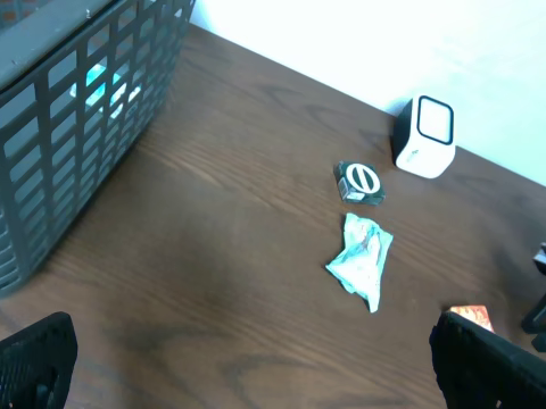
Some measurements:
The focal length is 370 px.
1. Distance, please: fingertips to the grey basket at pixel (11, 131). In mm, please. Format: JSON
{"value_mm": 159}
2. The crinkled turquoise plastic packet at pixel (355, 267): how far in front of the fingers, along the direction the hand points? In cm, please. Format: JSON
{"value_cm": 29.5}
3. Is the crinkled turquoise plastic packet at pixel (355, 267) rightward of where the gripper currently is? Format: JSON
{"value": true}
